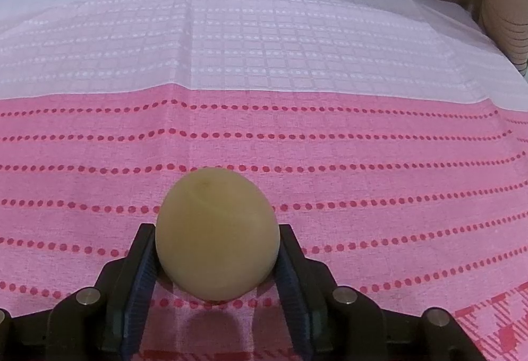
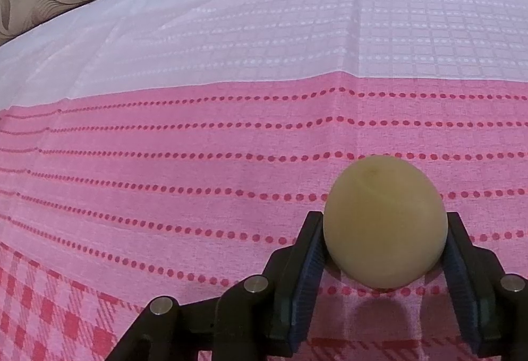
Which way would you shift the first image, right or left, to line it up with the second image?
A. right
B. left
A. right
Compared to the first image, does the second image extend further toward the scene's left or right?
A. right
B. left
B. left
